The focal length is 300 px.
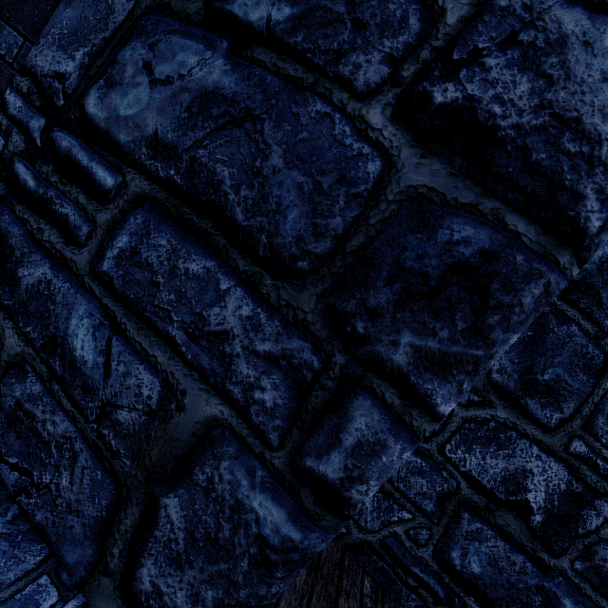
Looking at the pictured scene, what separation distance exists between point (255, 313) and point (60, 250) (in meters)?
0.93

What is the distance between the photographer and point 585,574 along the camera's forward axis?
2184 millimetres

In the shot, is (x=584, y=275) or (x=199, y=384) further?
(x=584, y=275)

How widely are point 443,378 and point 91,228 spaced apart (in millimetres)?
1470

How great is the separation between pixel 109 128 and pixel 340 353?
4.33 ft

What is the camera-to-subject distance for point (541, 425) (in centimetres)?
228

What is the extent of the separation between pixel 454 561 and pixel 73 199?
3.44 m

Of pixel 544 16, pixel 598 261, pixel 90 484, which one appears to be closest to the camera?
pixel 544 16

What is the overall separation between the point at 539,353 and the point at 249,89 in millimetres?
2582

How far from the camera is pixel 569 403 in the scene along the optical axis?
2.24 meters

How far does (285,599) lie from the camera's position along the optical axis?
5.69 feet

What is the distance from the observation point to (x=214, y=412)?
1.12 m

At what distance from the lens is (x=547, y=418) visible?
227 cm

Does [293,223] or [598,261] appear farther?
[598,261]

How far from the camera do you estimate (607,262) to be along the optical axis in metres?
2.22

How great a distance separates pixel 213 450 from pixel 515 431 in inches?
91.5

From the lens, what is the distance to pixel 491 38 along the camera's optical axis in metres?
0.96

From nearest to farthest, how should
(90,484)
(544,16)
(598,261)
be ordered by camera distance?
(544,16)
(90,484)
(598,261)

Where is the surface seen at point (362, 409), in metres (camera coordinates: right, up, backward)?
(0.19, -0.35, -1.00)

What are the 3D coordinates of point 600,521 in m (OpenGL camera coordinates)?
(2.12, -1.55, -2.18)

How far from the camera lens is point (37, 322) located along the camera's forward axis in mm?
1313

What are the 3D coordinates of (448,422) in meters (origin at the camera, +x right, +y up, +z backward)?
(1.15, -0.94, -2.42)

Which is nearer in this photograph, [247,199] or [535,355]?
[247,199]
